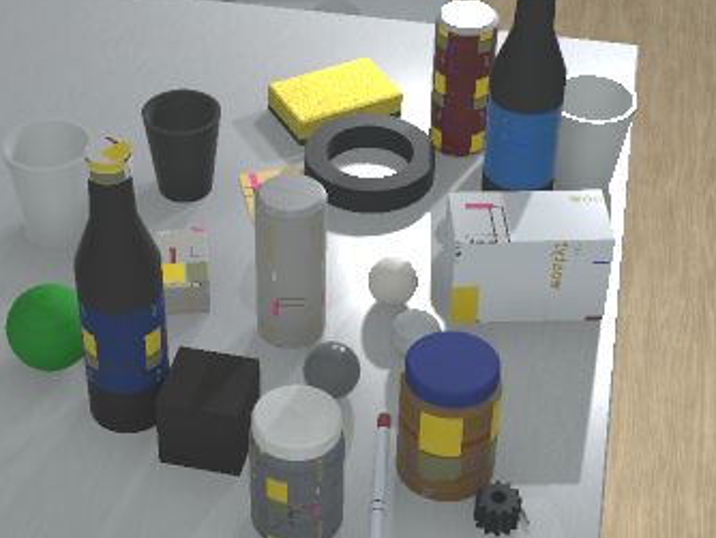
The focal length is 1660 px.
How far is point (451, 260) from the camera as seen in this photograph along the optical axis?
1278 mm

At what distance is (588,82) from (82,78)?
47.3 cm

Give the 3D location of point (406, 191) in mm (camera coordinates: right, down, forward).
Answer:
(41, -65, 1400)

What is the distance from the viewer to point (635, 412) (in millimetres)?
2184

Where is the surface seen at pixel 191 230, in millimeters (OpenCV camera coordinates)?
(-134, -31, 1335)

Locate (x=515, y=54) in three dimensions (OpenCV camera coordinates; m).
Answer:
(0.123, -0.167, 1.298)

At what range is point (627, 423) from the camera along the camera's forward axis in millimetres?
2168

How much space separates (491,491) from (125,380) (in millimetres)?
267

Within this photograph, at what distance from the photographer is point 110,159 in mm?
1066

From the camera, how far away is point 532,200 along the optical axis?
128.8cm

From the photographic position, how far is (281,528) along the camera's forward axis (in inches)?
43.35

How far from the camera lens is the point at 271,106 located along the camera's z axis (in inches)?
59.36

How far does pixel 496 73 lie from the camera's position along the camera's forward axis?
131.6 centimetres

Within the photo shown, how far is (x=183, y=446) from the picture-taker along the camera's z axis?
1163 mm

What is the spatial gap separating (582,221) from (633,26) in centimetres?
172.1
